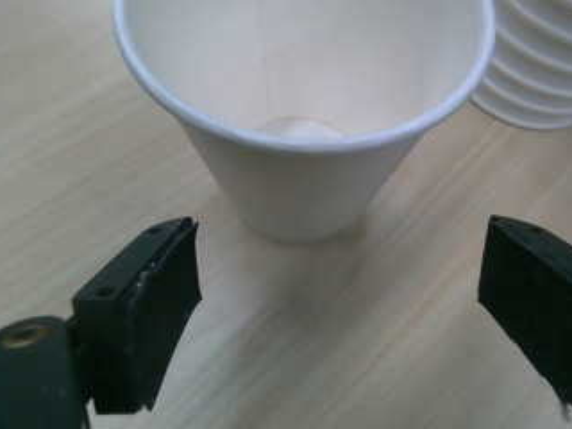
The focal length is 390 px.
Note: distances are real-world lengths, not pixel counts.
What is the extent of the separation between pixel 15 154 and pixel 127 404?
0.16 metres

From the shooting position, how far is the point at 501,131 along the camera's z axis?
0.617ft

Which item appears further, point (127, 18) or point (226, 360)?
point (226, 360)

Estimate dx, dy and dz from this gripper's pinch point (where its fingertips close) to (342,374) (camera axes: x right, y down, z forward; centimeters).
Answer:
(0.7, 5.2, 3.1)

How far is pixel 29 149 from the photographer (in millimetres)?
181

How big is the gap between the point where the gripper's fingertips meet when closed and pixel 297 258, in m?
0.05

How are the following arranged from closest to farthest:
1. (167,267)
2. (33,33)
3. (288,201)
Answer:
(167,267)
(288,201)
(33,33)

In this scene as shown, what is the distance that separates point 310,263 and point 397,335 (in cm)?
4.4

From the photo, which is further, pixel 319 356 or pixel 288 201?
pixel 319 356

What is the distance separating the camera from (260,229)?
15.6 centimetres

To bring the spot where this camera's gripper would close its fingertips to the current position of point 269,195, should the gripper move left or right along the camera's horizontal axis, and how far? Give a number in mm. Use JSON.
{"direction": "left", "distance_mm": 19}

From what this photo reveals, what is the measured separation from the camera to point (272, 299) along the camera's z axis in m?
0.15

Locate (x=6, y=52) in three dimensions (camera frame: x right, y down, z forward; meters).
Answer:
(-0.142, -0.083, 0.203)

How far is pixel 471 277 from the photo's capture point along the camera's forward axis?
15.9 cm

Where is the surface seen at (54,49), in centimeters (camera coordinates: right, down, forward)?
(-11.9, -8.5, 20.4)

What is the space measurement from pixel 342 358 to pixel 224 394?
0.04 meters

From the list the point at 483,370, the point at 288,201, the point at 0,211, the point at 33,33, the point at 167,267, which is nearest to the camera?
the point at 167,267

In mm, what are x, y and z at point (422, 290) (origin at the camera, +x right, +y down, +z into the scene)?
(56, 31, 157)

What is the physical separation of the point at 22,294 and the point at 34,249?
18mm

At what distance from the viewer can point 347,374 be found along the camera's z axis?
0.14 meters

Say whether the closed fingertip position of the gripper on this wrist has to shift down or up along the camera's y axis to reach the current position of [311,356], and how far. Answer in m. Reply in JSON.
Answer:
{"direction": "down", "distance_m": 0.046}

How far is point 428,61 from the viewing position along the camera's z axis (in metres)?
0.12

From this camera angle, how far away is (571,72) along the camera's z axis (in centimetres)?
15.4

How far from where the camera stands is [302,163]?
7.9cm

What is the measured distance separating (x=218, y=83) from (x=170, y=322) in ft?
0.31

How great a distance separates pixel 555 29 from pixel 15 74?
0.24 m
